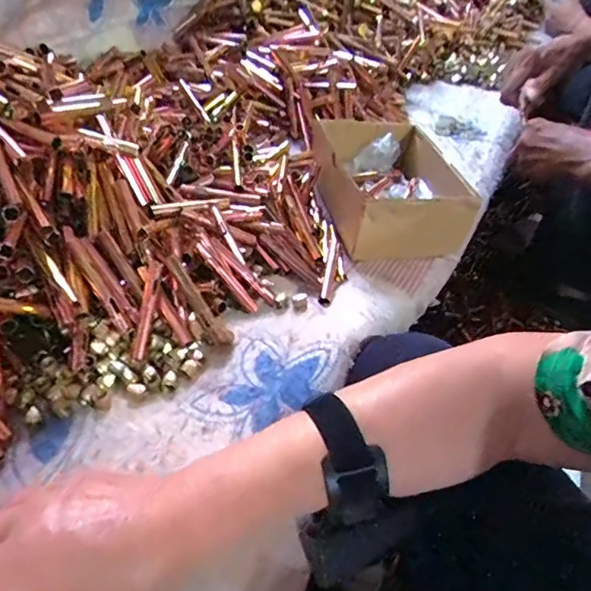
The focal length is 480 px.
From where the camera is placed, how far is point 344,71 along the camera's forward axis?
692mm

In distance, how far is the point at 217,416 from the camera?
35.4 centimetres

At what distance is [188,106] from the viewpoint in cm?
63.2

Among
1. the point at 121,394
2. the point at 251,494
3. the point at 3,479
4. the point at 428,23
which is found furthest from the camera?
the point at 428,23

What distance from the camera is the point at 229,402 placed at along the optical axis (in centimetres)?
36.5

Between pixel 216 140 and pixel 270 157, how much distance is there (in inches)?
3.37

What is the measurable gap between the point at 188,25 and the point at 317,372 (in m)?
0.714

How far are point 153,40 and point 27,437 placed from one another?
695 millimetres

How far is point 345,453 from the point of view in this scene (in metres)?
0.271

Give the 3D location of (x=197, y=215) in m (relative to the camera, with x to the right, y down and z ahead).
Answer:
(-0.091, -0.075, 0.451)

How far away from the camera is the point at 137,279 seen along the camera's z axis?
40.7 centimetres

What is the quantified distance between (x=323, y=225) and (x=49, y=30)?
0.451 metres

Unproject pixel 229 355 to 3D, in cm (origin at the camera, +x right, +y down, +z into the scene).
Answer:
(-5.5, 5.0, 39.8)

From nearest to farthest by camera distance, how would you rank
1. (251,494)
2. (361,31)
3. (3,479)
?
(251,494), (3,479), (361,31)

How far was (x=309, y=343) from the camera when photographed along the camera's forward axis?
401mm

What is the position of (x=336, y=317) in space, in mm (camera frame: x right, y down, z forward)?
(36, 19, 426)

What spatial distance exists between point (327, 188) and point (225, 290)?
18.5cm

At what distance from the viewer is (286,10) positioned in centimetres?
78.5

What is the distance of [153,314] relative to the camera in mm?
405

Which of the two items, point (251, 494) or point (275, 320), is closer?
point (251, 494)

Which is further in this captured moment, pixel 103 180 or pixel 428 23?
pixel 428 23

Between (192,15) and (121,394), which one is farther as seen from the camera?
(192,15)

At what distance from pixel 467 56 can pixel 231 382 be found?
2.635 feet
